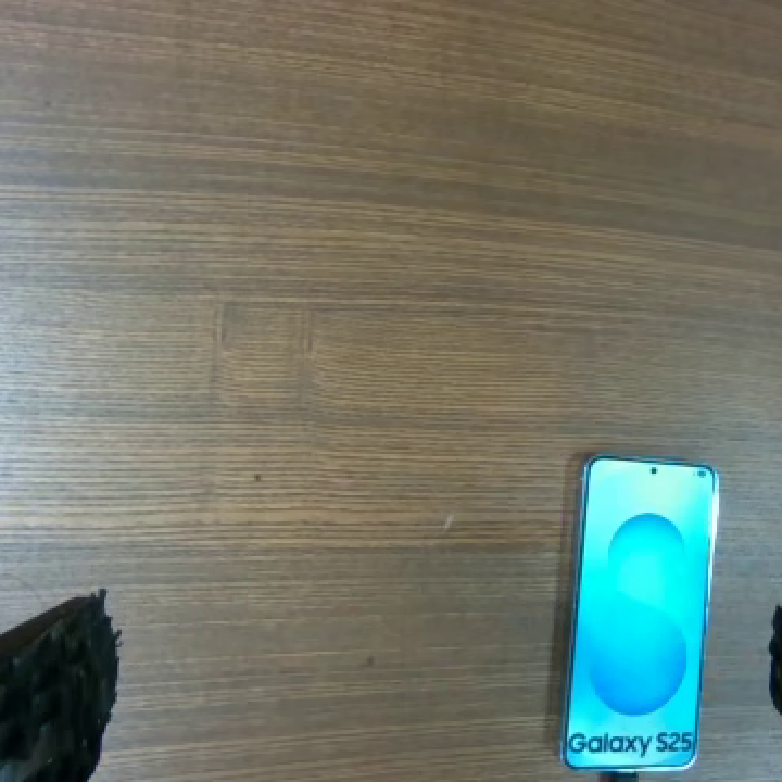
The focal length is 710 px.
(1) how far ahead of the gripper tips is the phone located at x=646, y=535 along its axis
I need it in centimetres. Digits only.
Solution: 20.1
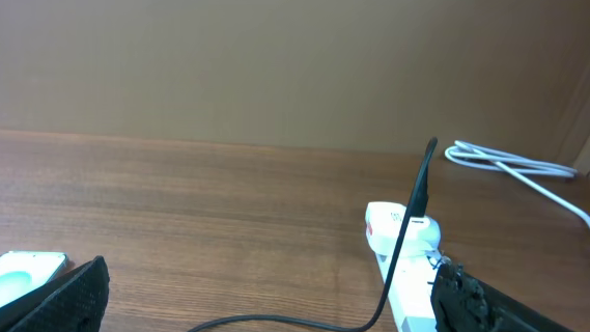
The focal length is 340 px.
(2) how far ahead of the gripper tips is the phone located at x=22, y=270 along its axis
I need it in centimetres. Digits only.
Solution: 17.4
